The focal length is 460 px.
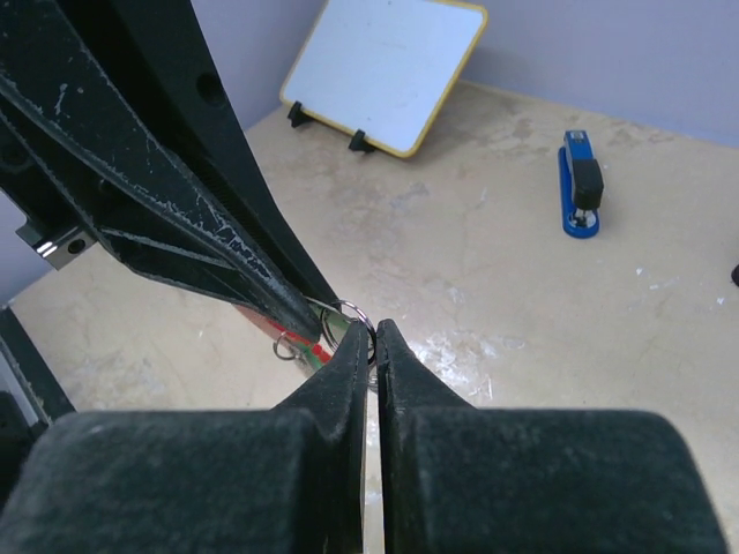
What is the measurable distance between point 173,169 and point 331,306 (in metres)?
0.062

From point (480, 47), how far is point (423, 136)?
0.696 feet

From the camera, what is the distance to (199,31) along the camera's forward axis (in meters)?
0.119

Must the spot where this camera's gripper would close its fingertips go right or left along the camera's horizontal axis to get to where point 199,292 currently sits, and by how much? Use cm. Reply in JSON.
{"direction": "left", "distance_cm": 6.1}

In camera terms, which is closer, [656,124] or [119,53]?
[119,53]

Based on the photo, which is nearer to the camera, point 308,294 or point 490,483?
point 490,483

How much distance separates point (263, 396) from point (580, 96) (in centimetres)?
56.8

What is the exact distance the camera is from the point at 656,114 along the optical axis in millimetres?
570

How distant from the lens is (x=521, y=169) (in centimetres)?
57.4

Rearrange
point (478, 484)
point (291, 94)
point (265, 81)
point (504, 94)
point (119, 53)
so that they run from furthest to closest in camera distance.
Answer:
1. point (265, 81)
2. point (291, 94)
3. point (504, 94)
4. point (119, 53)
5. point (478, 484)

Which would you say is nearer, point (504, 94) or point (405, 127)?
point (405, 127)

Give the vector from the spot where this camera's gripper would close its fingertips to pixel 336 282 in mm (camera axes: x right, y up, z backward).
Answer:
(-45, 17, -367)

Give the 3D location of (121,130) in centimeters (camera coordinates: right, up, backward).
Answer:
(-6.3, 3.8, -11.1)

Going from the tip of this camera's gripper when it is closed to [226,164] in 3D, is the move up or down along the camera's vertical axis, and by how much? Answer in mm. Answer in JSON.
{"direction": "up", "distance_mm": 50}

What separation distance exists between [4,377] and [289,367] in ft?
1.158

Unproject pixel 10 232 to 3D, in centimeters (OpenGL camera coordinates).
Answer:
(-49.3, 6.8, -60.2)

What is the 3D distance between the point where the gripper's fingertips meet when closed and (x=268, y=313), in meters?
0.036

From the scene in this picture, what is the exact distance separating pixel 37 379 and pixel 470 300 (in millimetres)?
497

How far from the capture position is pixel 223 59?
71.1cm

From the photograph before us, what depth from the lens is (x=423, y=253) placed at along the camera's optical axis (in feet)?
1.700

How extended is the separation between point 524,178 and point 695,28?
0.230 meters

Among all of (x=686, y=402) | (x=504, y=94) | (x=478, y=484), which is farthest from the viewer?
(x=504, y=94)

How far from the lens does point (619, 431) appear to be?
0.033 meters

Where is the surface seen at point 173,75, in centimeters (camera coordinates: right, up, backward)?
(-5.3, 5.4, -11.7)

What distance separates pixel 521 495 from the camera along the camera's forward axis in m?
0.031

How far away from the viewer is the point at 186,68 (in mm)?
119

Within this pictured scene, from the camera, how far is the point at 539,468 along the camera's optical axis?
32 millimetres
